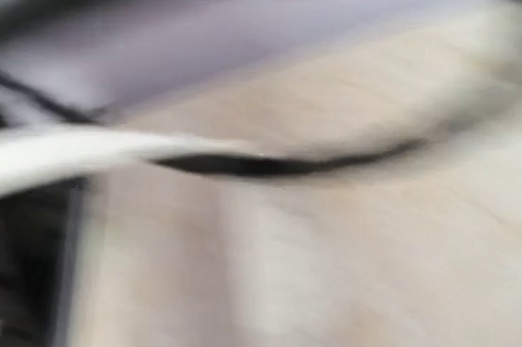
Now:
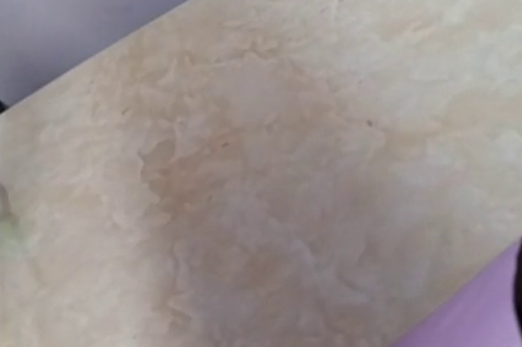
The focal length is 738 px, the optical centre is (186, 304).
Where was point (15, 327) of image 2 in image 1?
[113, 338]
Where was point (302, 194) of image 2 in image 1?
[422, 271]
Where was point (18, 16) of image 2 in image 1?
[152, 31]
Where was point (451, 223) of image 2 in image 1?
out of view
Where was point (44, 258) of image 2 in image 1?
[150, 276]
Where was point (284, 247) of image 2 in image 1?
[398, 319]
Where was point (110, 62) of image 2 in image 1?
[236, 97]
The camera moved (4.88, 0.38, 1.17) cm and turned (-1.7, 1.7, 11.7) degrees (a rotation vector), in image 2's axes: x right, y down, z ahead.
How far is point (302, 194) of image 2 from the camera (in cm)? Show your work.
In image 1: (422, 271)
Lens distortion: too large to triangulate
Estimated depth ≈ 38.6 cm
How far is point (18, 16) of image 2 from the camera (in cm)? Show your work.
In image 1: (152, 31)
Lens distortion: too large to triangulate
Estimated depth ≈ 61.9 cm
